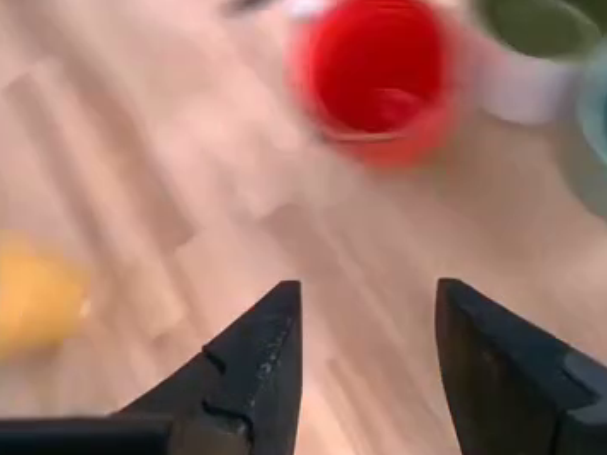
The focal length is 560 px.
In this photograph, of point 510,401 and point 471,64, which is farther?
point 471,64

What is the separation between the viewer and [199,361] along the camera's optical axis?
7.1cm

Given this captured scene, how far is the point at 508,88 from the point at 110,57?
352mm

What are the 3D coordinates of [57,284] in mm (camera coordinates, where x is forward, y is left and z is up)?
(416, 182, -42)

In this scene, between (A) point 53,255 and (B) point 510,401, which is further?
(A) point 53,255

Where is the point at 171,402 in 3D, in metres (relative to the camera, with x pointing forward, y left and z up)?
(0.061, 0.014, -0.019)

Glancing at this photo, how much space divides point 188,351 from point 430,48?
281 millimetres

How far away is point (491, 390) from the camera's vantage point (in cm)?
7.8

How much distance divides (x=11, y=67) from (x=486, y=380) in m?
0.56

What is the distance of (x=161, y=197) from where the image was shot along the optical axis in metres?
0.46

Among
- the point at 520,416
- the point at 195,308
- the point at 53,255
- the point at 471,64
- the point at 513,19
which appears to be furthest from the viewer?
the point at 53,255

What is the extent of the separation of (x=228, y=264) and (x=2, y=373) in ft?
0.69

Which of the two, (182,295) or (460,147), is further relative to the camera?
(182,295)

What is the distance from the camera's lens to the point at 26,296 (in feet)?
1.24

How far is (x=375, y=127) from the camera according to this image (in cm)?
38.0

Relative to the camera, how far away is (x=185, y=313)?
0.44 metres

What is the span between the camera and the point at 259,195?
44.1 centimetres

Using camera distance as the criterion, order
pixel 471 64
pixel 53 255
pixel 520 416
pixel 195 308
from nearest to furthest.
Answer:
pixel 520 416, pixel 471 64, pixel 195 308, pixel 53 255

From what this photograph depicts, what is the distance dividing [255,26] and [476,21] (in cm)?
23.8

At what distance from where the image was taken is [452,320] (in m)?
0.09

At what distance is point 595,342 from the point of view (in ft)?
1.08

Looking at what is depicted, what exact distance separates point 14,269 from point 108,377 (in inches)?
4.74

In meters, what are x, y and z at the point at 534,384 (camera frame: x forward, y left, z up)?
(0.066, -0.028, -0.019)
